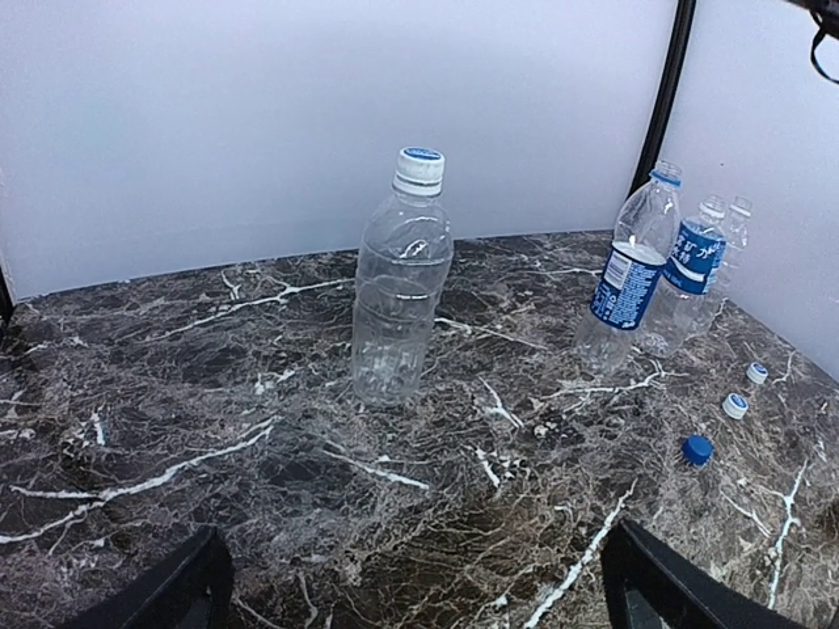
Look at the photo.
Lateral offset direction of the blue cap seen at (698, 448) relative to the TCP: left or right?
Answer:
Right
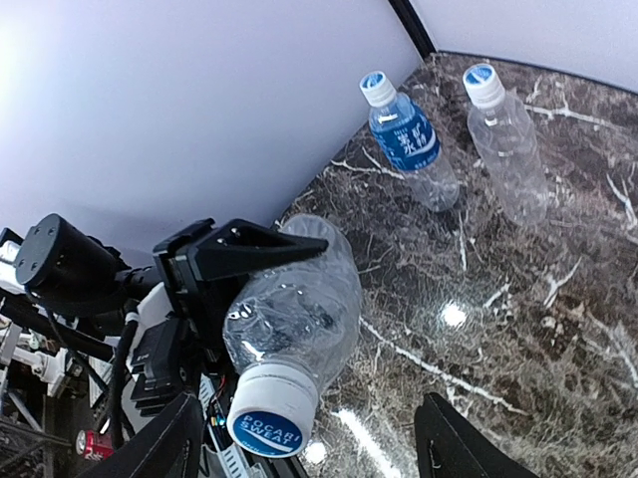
Lateral offset direction of the blue-labelled bottle seen at (404, 133) relative to the TCP: left or right?
Answer:
Right
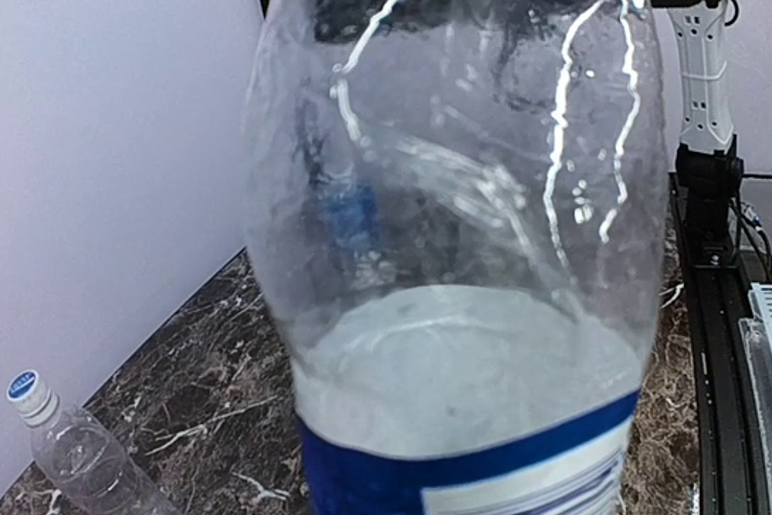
Lateral offset direction of the bottle seen at (77, 453) relative to the TCP: left or right?
Answer:
Left
